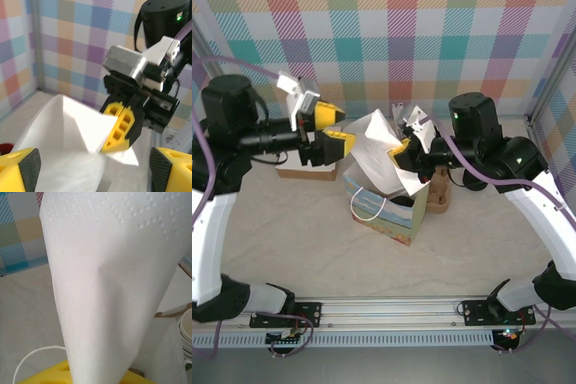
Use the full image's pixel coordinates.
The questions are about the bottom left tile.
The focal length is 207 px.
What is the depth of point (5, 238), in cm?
69.9
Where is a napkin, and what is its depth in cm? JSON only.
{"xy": [126, 264], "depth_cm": 4.9}
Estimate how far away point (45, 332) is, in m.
0.587
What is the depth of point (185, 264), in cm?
76.2
